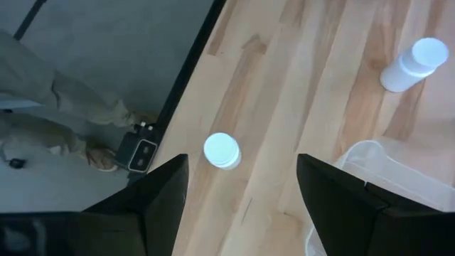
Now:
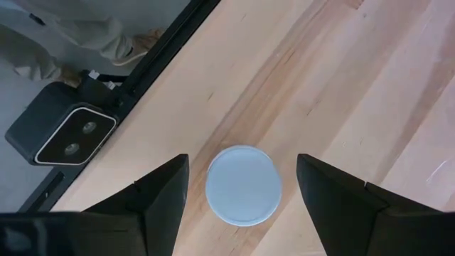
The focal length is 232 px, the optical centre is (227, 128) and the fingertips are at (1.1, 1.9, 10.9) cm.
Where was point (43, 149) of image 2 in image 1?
[130, 162]
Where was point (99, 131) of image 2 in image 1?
[150, 152]
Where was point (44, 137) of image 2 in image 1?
[130, 156]
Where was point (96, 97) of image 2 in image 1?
[146, 134]
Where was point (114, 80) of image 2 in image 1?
[149, 126]
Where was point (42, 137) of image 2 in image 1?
[129, 156]
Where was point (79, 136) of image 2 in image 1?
[142, 155]
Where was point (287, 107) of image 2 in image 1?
[242, 114]
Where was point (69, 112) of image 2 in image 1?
[138, 142]
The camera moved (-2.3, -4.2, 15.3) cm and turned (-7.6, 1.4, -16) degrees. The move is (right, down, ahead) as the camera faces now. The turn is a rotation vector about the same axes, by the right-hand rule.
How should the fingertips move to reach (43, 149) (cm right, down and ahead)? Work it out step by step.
Match in image 1: (130, 162)
Lens distortion: small
With the camera's turn undone = (130, 162) rotated by (7.6, -1.4, 16) degrees = (122, 103)
Disparity in x = 122 - 43 = 79 px
Pixels from centre = 122 - 227 = -105 px
Depth = (focal length * move right - pixels from centre * move ahead) / disparity = (232 * (-2.3) - (-105) * 15.3) / 79 = (-533.6 - (-1606.5)) / 79 = 1072.9 / 79 = 13.6 cm
Right of the camera = (x - centre x) * depth / focal length = (43 - 227) * 13.6 / 232 = -10.8 cm
Down from the camera = (y - centre y) * depth / focal length = (149 - 128) * 13.6 / 232 = 1.2 cm
Offset = (right, down, depth) - fingertips = (-10.8, 1.2, 13.6) - (1.1, 1.9, 10.9) = (-11.9, -0.7, 2.7) cm
Between the fingers? no
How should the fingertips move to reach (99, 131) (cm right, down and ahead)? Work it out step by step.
Match in image 1: (150, 152)
Lens distortion: small
With the camera's turn undone = (150, 152) rotated by (7.6, -1.4, 16) degrees = (144, 98)
Disparity in x = 144 - 99 = 45 px
Pixels from centre = 144 - 227 = -83 px
Depth = (focal length * move right - pixels from centre * move ahead) / disparity = (232 * (-2.3) - (-83) * 15.3) / 45 = (-533.6 - (-1269.9)) / 45 = 736.3 / 45 = 16.4 cm
Right of the camera = (x - centre x) * depth / focal length = (99 - 227) * 16.4 / 232 = -9.0 cm
Down from the camera = (y - centre y) * depth / focal length = (131 - 128) * 16.4 / 232 = 0.2 cm
Offset = (right, down, depth) - fingertips = (-9.0, 0.2, 16.4) - (1.1, 1.9, 10.9) = (-10.1, -1.7, 5.5) cm
Between the fingers? no
